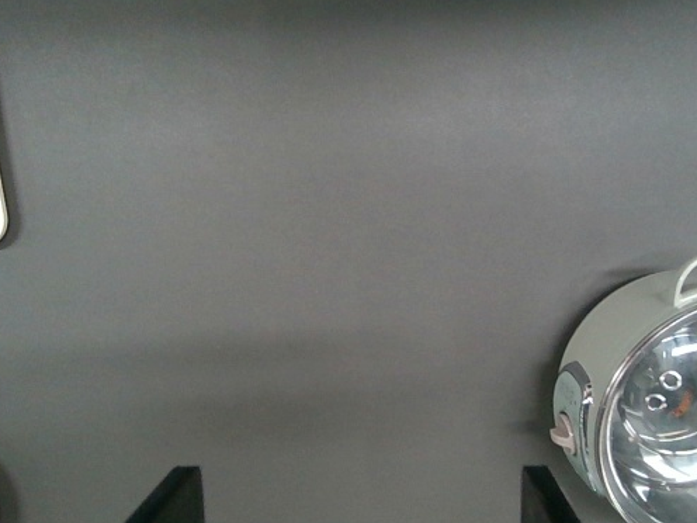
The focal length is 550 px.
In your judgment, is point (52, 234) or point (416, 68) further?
point (52, 234)

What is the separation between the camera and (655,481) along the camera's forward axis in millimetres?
475

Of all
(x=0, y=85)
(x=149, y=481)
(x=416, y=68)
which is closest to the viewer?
(x=416, y=68)

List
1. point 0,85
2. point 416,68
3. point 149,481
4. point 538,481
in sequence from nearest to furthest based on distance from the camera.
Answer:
1. point 538,481
2. point 416,68
3. point 0,85
4. point 149,481

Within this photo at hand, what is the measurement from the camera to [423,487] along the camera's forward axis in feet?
1.973

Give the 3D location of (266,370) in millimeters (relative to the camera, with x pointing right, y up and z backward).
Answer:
(-89, -120, -597)

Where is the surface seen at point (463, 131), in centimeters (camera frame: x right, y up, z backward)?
(11.4, 12.9, -54.2)

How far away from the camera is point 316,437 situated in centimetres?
60.4

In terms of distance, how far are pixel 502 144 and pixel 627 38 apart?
15.3cm

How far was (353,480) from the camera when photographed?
23.91 inches

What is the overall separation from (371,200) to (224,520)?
0.409m

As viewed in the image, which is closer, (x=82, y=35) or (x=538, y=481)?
(x=538, y=481)

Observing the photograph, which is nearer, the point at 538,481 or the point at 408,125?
the point at 538,481

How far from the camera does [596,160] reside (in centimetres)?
53.3

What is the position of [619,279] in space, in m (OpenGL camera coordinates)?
(0.282, -0.018, -0.548)

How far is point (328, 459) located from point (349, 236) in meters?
0.253

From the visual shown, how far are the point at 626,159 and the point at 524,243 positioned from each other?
129mm

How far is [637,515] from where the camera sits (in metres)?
0.444

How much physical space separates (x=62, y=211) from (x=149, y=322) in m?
0.145

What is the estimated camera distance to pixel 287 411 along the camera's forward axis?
1.975 ft

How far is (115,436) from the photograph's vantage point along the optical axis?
0.625 m

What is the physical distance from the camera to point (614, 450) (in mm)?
452

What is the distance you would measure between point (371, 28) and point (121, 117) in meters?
0.266
